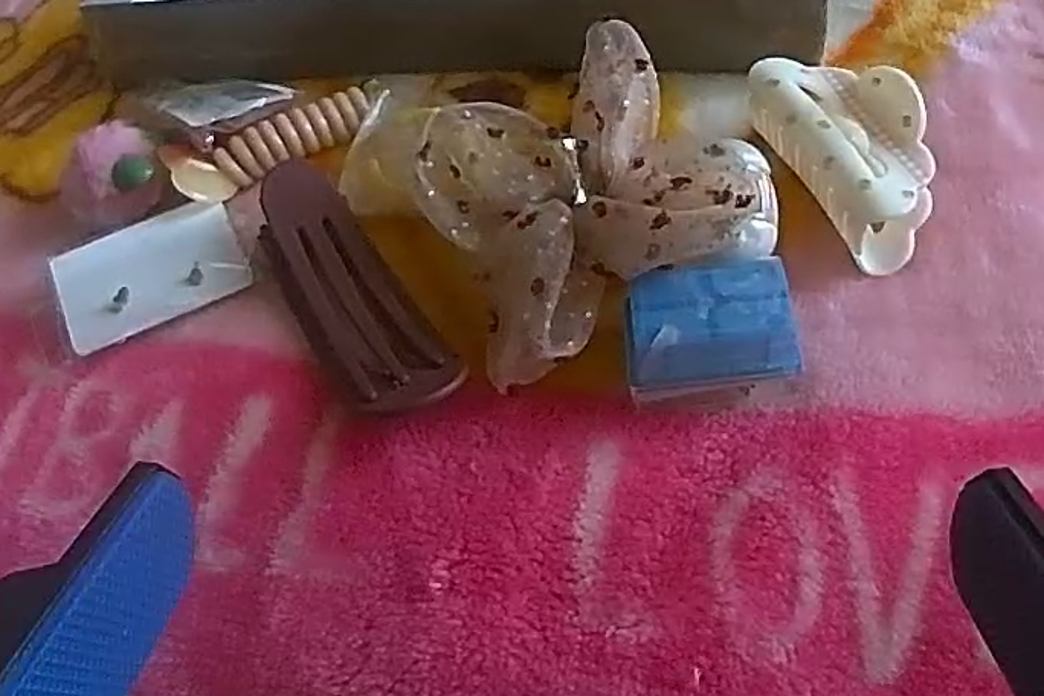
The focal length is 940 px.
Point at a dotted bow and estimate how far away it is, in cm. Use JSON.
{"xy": [580, 191], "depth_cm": 26.0}
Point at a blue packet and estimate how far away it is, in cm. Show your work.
Position in the image: (713, 330)
Endpoints: (625, 338), (792, 311)
Size in pixels = √((792 − 625)² + (338 − 311)²) = 169 px
Actual size ≈ 4.2 cm
Depth = focal length × actual size ÷ size in pixels = 940 × 4.2 ÷ 169 = 23.4 cm
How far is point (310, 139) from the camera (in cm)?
31.6
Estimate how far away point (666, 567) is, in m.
0.206
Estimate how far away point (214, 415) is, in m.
0.251
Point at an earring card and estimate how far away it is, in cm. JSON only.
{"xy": [145, 280], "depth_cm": 27.9}
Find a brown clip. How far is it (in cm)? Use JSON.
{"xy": [357, 313], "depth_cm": 26.2}
